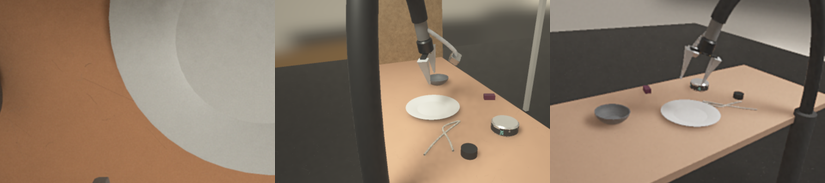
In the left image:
Is the plate at pixel x=252, y=64 found on the right side of the jaws from the camera's view? Yes.
In the direction the gripper is pointing, how far off is the plate at pixel x=252, y=64? Measure in inches. Round it. Use a full sentence. The along-axis distance from the fingertips to the plate at pixel x=252, y=64 works out to 5 inches.
